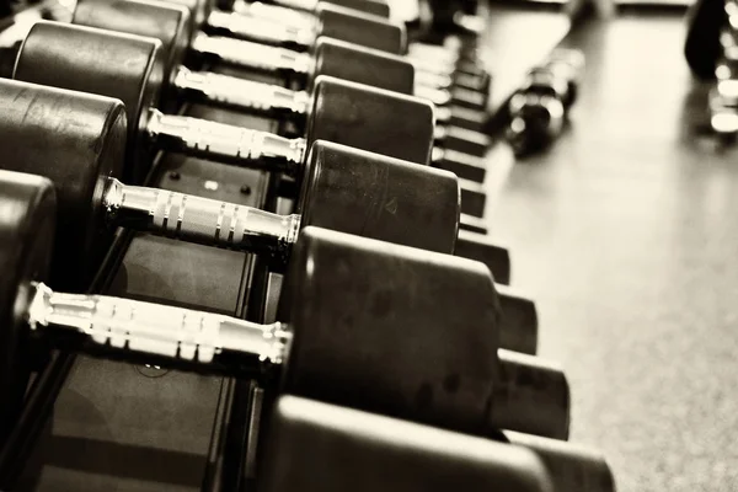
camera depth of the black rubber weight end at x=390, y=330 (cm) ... 60.5
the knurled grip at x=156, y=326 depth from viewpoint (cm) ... 62.5
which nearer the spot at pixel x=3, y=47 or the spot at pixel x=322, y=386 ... spot at pixel x=322, y=386
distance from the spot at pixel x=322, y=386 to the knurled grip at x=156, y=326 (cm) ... 9.5
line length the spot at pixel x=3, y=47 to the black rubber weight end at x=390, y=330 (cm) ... 47.4
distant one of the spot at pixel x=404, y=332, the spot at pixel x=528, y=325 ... spot at pixel x=528, y=325
